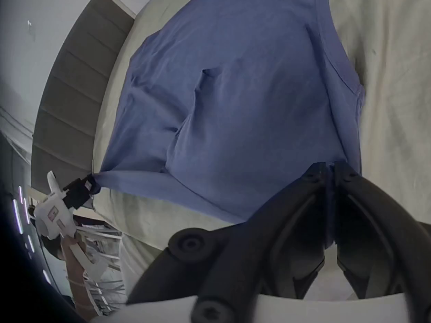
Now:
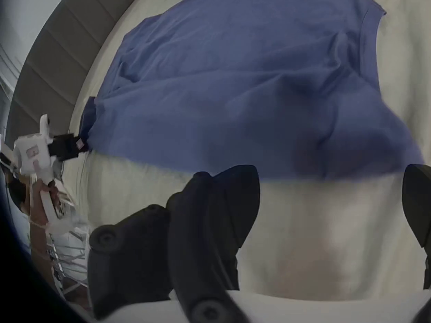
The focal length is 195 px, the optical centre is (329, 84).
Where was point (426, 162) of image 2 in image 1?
[382, 73]
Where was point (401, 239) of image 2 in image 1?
[374, 142]
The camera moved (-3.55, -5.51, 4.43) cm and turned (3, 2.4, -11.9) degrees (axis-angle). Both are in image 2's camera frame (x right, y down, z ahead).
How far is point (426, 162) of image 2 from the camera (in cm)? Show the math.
Same point in image 1: (382, 73)
Lens distortion: too large to triangulate
Depth by eye ~ 13.9 cm
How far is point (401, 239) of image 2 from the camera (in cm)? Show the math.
Same point in image 1: (374, 142)
Lens distortion: too large to triangulate
Depth by eye ~ 11.2 cm
